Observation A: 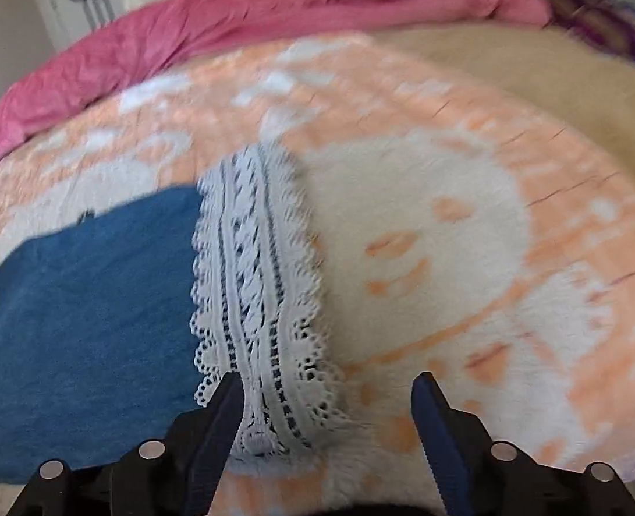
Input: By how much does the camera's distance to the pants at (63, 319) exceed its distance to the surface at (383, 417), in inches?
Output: Around 2.4 inches deeper.
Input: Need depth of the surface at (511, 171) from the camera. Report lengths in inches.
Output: Around 8.9 inches.
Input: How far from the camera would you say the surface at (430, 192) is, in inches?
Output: I'd estimate 8.5 inches.
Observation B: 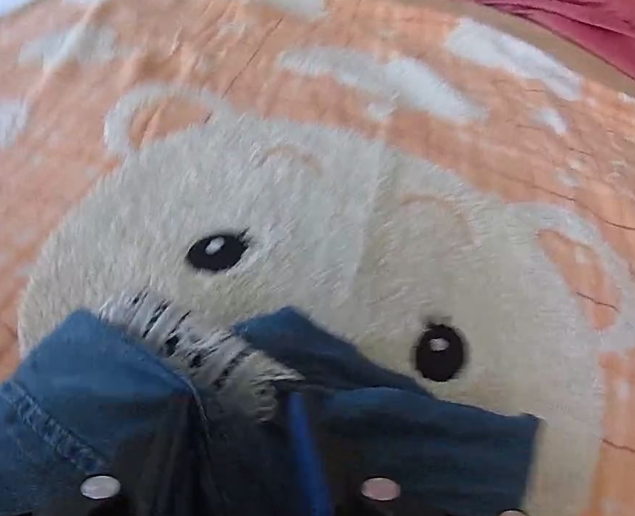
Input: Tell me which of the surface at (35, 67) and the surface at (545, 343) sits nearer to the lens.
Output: Looks like the surface at (545, 343).
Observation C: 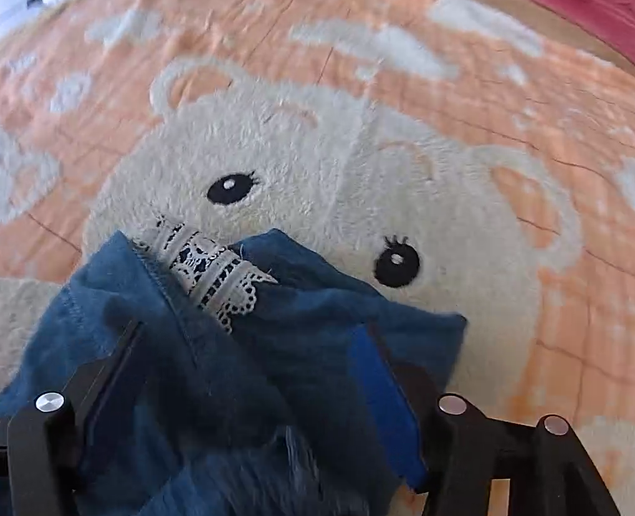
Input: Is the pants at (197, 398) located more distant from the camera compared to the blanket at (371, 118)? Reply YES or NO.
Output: NO
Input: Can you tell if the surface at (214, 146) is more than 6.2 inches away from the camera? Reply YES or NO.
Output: YES
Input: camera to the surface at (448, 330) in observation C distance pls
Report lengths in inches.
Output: Looks like 6.3 inches.
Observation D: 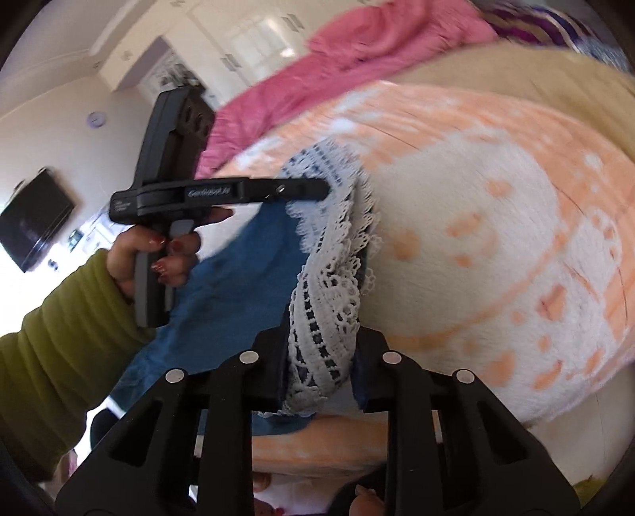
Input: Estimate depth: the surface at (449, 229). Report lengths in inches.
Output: About 5.8 inches.
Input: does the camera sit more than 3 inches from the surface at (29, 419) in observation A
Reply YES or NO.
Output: YES
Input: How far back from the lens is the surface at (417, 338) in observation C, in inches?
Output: Somewhere near 6.2 inches.
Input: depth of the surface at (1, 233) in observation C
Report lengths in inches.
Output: Depth: 8.4 inches.
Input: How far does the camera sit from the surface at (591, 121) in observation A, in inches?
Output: Looks like 10.9 inches.
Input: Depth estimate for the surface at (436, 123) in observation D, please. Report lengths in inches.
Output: The camera is 10.0 inches from the surface at (436, 123) in observation D.
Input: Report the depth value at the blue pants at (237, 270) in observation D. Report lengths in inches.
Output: The depth is 9.7 inches.
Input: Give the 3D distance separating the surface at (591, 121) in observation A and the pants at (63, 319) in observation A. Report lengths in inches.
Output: roughly 19.9 inches
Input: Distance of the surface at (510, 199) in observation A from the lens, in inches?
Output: I'd say 8.0 inches.
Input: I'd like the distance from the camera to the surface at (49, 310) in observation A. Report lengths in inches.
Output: Maybe 8.0 inches.
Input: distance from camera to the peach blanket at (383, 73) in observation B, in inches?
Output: It's roughly 13.8 inches from the lens.
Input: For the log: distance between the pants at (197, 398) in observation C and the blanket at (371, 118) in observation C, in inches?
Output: Roughly 9.1 inches in a straight line.
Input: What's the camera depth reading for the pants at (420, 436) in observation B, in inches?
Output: 5.2 inches, roughly.
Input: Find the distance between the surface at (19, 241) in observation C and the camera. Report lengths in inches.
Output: Somewhere near 8.2 inches.
